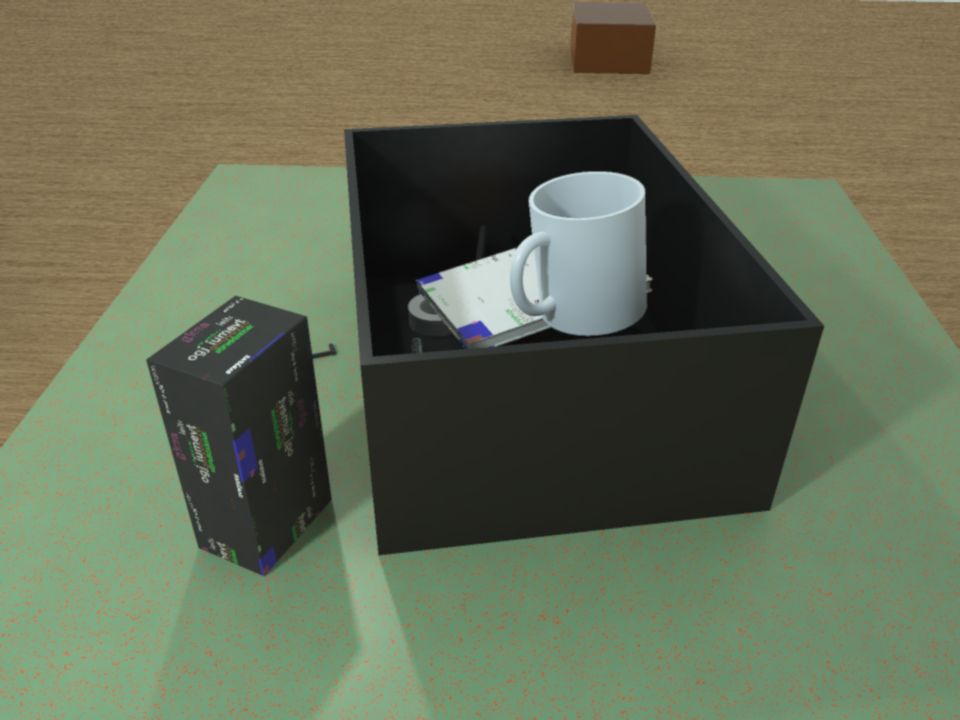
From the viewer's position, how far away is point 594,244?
607mm

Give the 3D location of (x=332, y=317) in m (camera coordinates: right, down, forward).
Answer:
(-0.152, -0.044, 0.862)

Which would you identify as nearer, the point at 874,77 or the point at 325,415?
the point at 325,415

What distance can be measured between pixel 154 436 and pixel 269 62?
3429 mm

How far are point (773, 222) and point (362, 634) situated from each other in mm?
752

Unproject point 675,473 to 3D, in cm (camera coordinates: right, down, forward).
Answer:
(14.1, 8.2, 60.4)

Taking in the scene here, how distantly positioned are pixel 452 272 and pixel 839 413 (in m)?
0.365

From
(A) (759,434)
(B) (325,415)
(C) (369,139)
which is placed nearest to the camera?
(A) (759,434)

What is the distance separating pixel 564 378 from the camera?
537 mm

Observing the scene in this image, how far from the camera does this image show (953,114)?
3271 millimetres

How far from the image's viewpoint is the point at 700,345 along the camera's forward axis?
0.539 m

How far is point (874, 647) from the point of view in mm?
546

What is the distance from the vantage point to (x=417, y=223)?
2.920 ft

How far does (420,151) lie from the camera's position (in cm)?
84.4

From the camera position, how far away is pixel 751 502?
25.02 inches

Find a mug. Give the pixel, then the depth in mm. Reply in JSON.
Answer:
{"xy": [586, 253], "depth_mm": 611}

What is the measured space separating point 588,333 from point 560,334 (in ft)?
0.602

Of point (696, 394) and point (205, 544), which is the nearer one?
point (696, 394)
